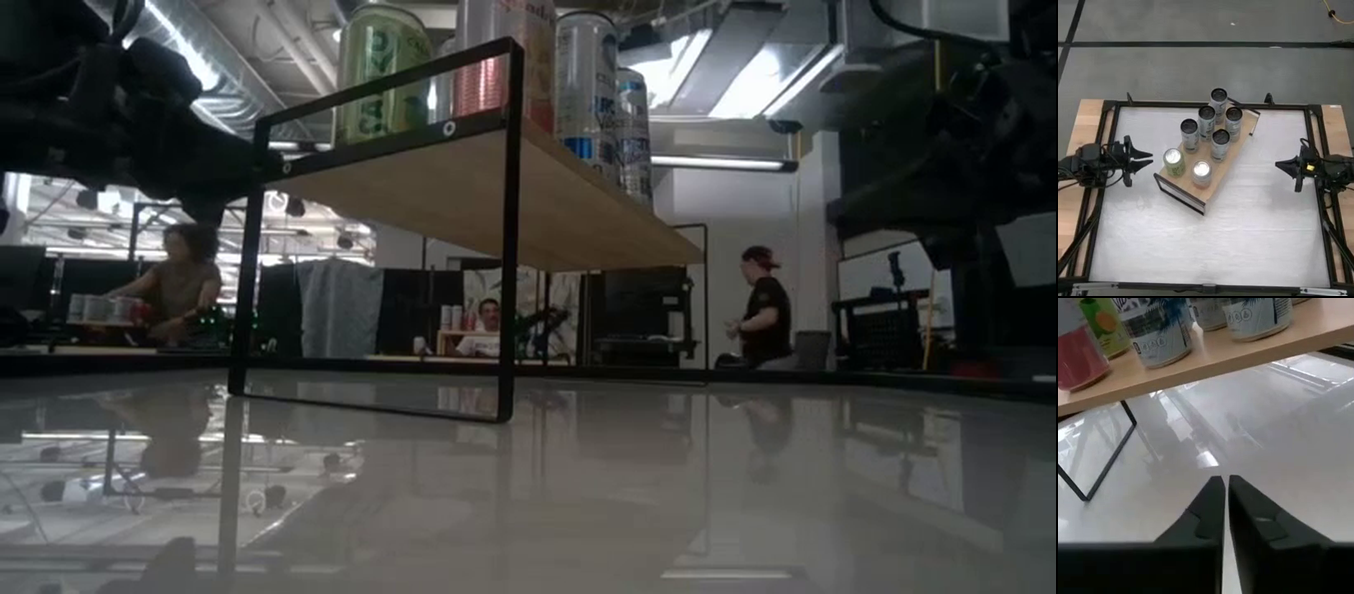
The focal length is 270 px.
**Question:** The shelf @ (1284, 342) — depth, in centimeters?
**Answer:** About 20.2 cm.

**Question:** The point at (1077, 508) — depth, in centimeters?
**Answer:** About 37.7 cm.

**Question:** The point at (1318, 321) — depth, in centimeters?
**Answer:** About 21.3 cm.

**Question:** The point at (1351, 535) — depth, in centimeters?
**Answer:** About 22.2 cm.

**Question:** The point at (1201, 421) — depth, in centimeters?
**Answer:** About 45.6 cm.

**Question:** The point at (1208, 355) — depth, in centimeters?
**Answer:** About 23.9 cm.

